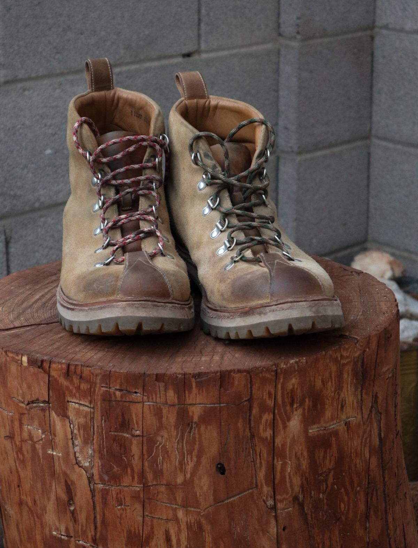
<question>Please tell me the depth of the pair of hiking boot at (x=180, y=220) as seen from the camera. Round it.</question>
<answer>About 109 centimeters</answer>
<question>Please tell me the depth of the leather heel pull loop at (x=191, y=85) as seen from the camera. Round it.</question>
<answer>About 111 centimeters</answer>
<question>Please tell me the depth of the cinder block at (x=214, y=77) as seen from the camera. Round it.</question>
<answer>About 162 centimeters</answer>
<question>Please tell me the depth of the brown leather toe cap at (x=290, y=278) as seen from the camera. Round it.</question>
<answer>About 97 centimeters</answer>
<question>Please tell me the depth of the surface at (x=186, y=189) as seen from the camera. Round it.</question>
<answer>About 108 centimeters</answer>
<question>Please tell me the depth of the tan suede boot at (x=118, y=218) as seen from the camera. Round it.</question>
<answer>About 104 centimeters</answer>
